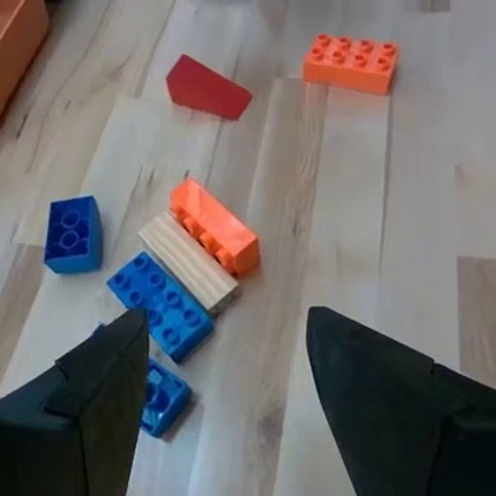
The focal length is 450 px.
- Which is positioned farther from the gripper's fingertips, the orange studded block near column 201, row 214 or the red block near column 204, row 91?
- the red block
- Is the gripper located left or right of the blue block near column 146, row 290 in the camera view?
- right
